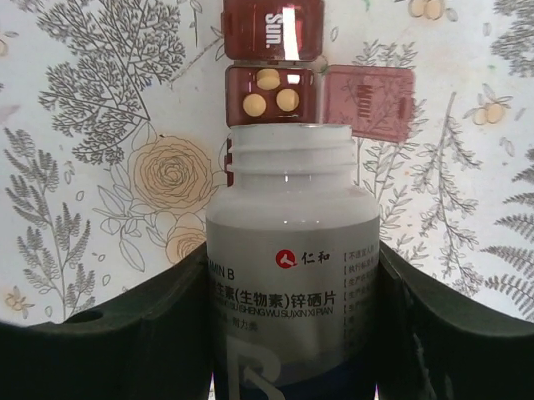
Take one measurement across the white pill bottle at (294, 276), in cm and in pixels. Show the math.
Actual span ≈ 4.5 cm
Endpoints: (210, 276), (376, 276)
Span in pixels = 376 − 210 = 166 px
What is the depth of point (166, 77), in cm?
17.7
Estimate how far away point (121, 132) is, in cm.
18.3
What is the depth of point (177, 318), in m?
0.088
